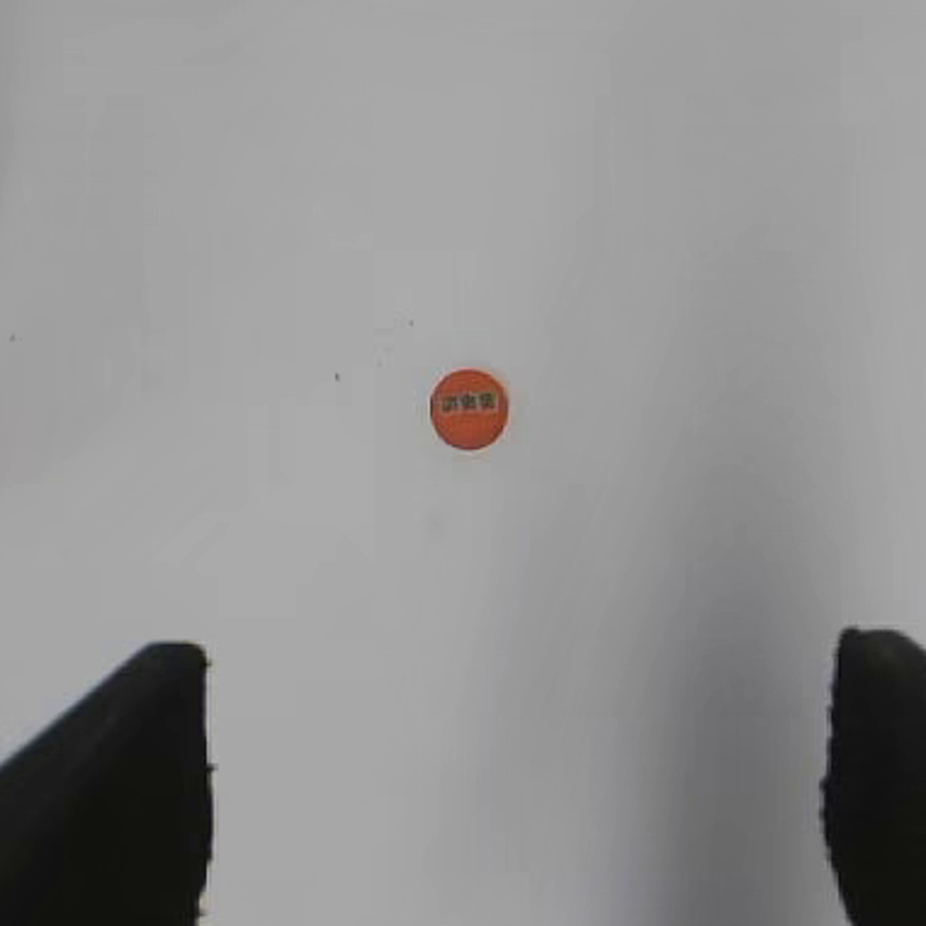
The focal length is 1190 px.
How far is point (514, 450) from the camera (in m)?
0.463
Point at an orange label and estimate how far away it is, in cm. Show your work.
Position in the image: (467, 399)
Opposite edges: (469, 370), (469, 448)
Size in pixels = 448 - 370 = 78 px
Physical size: about 3.1 cm
Depth = focal length * physical size / size in pixels = 1190 * 3.1 / 78 = 47.3 cm
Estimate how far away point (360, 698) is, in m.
0.434
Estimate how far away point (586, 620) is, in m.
0.443
